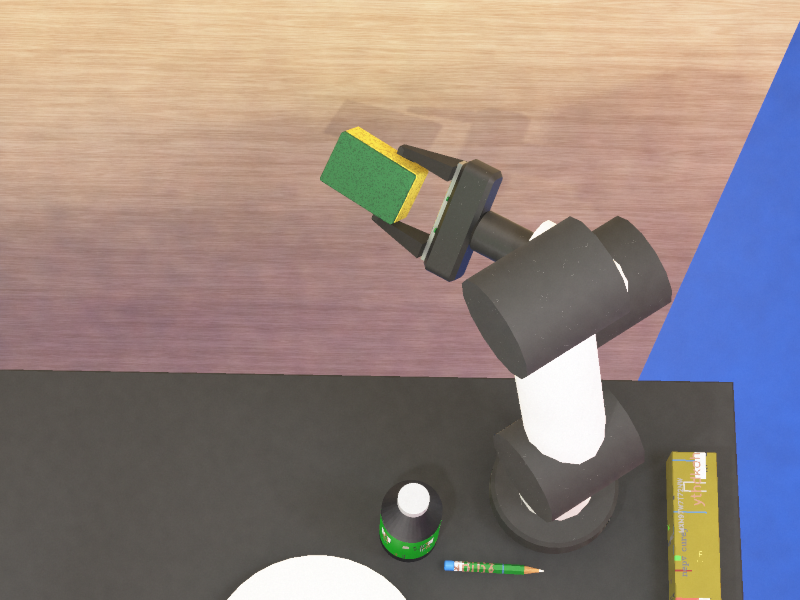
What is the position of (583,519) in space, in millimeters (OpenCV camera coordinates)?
(182, 217, 2115)

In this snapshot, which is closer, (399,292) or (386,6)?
(386,6)

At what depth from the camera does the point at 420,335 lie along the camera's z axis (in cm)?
281.3

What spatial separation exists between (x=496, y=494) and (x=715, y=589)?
0.23m

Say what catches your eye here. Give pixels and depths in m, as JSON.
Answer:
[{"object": "bottle", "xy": [410, 520], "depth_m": 2.022}]

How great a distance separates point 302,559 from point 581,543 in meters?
0.28

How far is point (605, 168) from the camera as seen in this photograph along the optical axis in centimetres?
228.8

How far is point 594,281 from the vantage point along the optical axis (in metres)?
1.76

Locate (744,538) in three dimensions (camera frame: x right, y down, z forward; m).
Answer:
(0.486, 0.337, 3.014)

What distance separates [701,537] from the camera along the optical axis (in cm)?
210.5

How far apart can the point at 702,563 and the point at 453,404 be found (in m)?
0.30

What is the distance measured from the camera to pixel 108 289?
8.715ft

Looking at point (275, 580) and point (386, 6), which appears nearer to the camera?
point (386, 6)

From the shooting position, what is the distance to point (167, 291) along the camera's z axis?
2.66 m

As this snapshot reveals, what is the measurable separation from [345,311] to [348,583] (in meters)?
0.67

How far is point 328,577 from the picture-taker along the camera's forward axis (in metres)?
2.11

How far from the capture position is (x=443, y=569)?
6.984 feet
